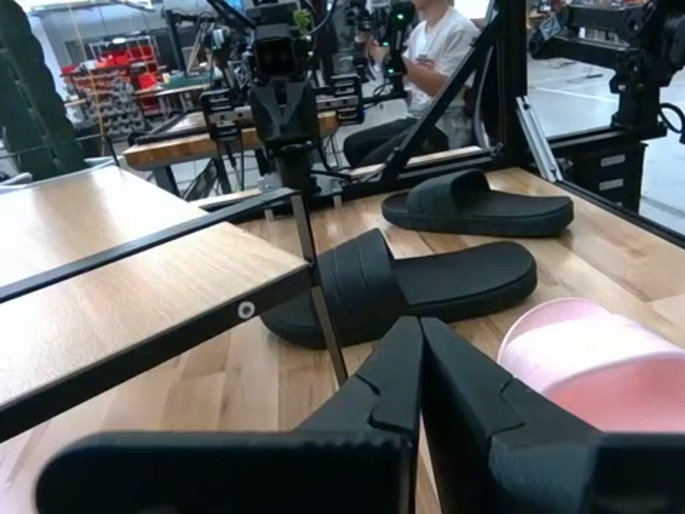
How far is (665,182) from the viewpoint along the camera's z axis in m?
2.780

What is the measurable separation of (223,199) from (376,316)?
1.717 feet

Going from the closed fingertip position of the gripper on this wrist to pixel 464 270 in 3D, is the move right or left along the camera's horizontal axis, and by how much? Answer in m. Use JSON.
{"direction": "right", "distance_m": 0.096}

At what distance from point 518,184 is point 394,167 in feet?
0.646

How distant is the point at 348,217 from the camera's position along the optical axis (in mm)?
686

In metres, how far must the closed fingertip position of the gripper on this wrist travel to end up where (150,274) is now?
0.165

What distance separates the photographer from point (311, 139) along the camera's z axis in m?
0.706

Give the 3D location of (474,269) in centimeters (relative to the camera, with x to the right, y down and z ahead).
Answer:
(12.6, 1.2, 43.1)

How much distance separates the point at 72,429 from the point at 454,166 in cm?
63.1

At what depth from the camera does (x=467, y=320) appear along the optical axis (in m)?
0.397

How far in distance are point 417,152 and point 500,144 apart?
0.143 m

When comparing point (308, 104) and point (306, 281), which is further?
point (308, 104)

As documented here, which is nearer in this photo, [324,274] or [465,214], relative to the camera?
[324,274]

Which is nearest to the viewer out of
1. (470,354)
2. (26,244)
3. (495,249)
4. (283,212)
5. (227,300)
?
(470,354)

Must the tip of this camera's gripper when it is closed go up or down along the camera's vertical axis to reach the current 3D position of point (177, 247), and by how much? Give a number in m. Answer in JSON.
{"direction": "up", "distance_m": 0.025}

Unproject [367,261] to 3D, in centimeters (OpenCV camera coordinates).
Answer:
(2.4, 0.5, 42.5)

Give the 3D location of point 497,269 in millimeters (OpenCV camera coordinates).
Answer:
(145, 11, 421)

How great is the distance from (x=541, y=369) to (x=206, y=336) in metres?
0.182

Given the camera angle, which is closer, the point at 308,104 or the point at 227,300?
the point at 227,300

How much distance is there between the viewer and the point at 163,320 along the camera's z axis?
0.598 feet

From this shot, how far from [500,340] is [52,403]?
303mm

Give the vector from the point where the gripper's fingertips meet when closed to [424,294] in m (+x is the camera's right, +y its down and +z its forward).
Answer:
(0.053, 0.013, 0.295)

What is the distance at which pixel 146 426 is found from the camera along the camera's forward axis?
0.356 metres

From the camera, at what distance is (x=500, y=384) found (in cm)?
6.9

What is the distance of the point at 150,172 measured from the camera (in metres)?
1.803

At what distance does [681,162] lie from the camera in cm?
302.7

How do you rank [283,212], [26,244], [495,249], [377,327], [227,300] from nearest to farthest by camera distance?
[227,300], [26,244], [377,327], [495,249], [283,212]
